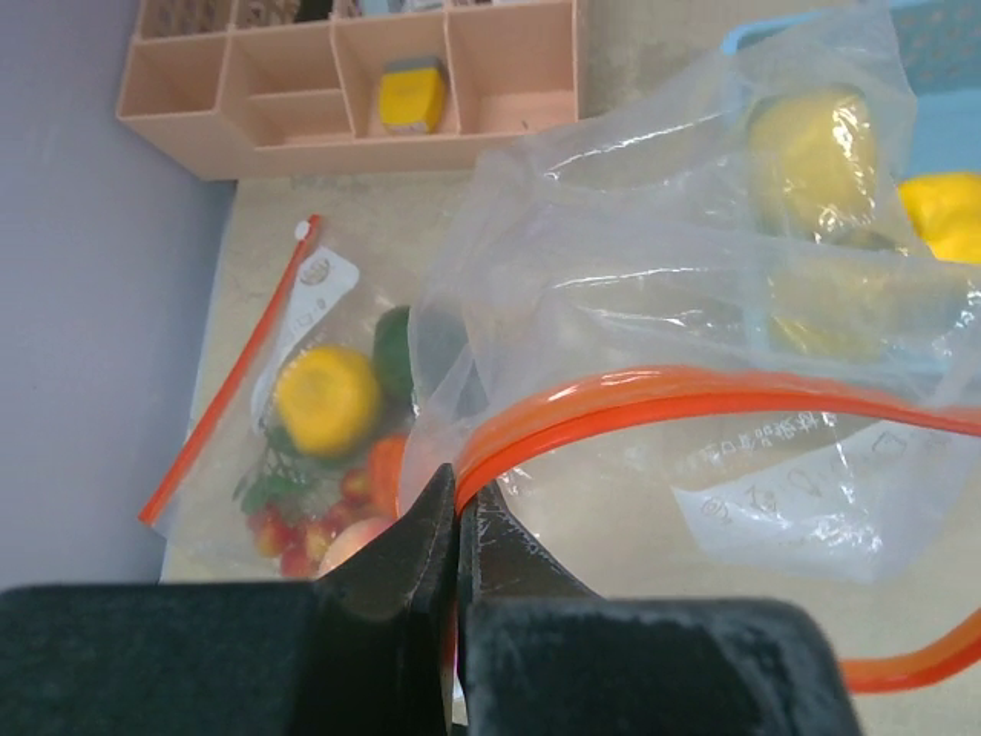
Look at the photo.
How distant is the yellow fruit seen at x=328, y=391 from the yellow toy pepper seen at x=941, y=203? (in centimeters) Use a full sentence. The yellow toy pepper seen at x=941, y=203 and the yellow fruit seen at x=328, y=391 sit about 36.2 centimeters from each other.
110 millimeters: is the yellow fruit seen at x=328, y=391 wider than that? Nope
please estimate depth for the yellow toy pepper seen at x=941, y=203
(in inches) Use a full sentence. The estimated depth of the yellow toy pepper seen at x=941, y=203 from the camera is 12.2 inches.
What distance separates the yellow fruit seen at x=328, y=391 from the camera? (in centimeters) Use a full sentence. Relative to the camera, the yellow fruit seen at x=328, y=391 sits at a depth of 37.7 centimeters.
